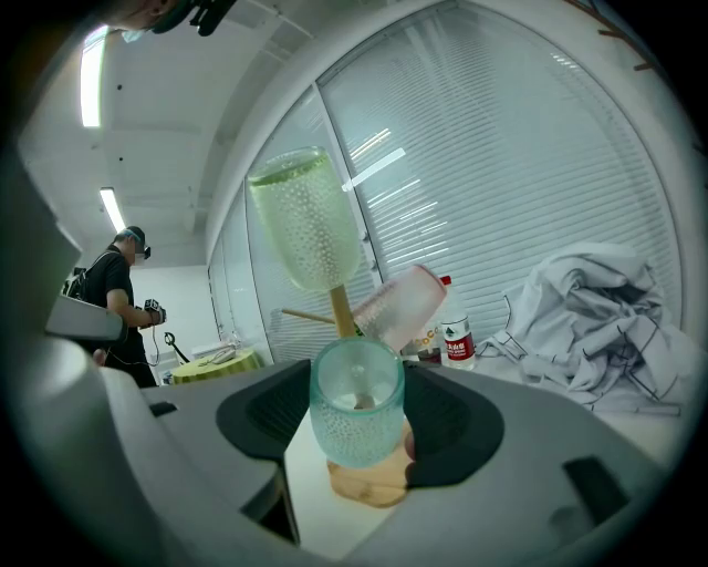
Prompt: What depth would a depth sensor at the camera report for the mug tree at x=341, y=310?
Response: ~186 mm.

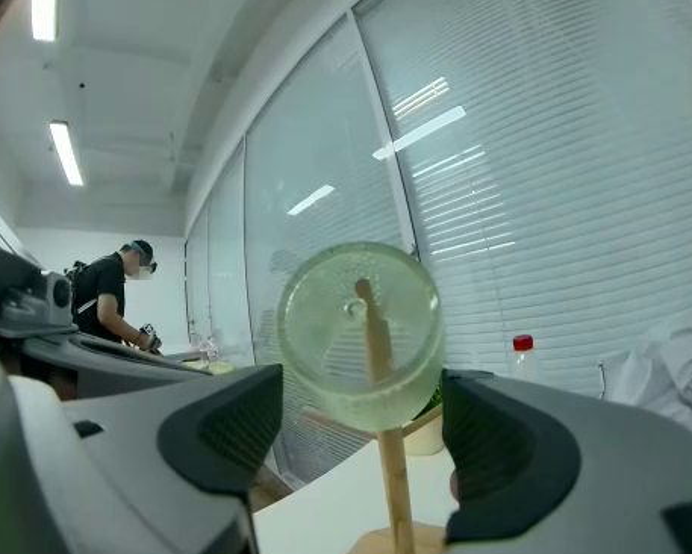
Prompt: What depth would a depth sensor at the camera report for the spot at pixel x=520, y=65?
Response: ~313 mm.

